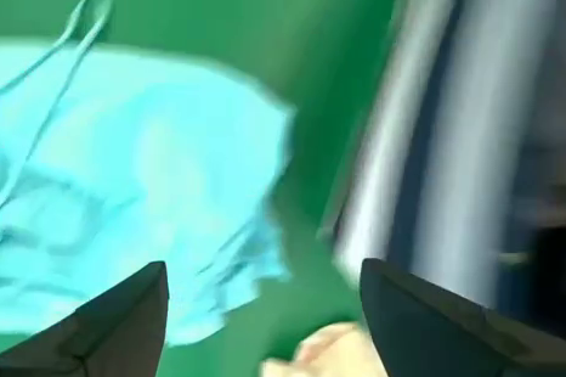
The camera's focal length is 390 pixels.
the wrinkled garment at (106, 183) horizontal side vs hand:
Left.
the wrinkled garment at (106, 183) approach depth from fingertips:
20.4 cm.
